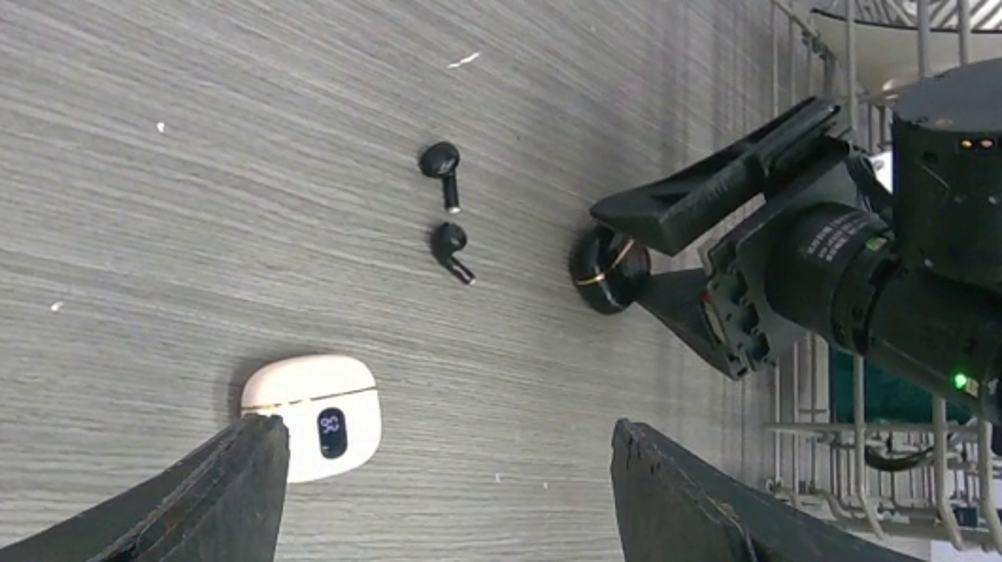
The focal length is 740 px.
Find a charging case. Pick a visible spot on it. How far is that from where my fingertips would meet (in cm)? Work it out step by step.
Where the fingertips would meet: at (449, 427), depth ≈ 14.9 cm
Charging case: at (323, 396), depth ≈ 26.7 cm
Ahead = object depth - fingertip depth = 26.7 - 14.9 = 11.8 cm
Right of the fingertips ≈ -4.8 cm
Down from the fingertips ≈ 0.4 cm
Total distance = √(ahead² + right² + down²) = √(11.8² + (-4.8)² + 0.4²) = 12.7 cm
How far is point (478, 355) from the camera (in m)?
0.350
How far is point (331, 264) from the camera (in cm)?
30.0
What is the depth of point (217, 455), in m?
0.115
